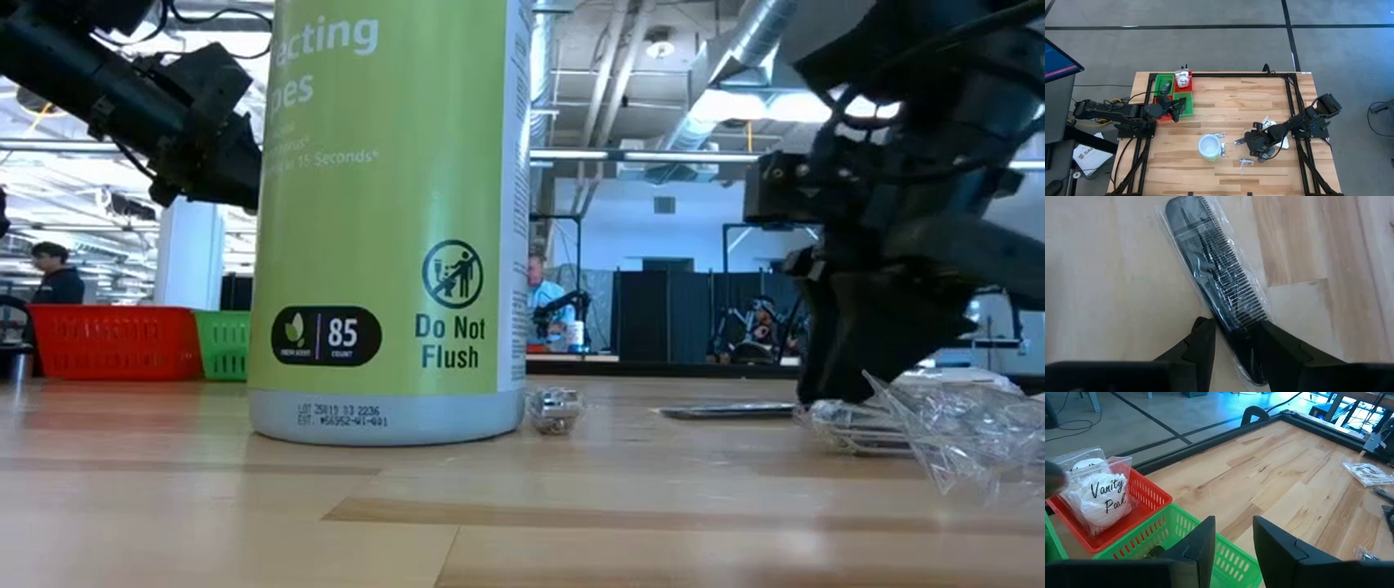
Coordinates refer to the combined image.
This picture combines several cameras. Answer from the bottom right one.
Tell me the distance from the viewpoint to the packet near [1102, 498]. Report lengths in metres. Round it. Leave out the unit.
0.24

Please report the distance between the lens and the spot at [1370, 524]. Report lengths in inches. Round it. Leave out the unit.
14

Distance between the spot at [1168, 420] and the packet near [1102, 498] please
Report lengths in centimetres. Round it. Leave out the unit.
262

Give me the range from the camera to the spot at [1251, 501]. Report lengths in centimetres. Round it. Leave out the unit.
35

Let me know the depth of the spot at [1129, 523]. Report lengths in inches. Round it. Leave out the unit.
11

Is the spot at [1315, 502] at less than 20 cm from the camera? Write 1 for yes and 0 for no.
0

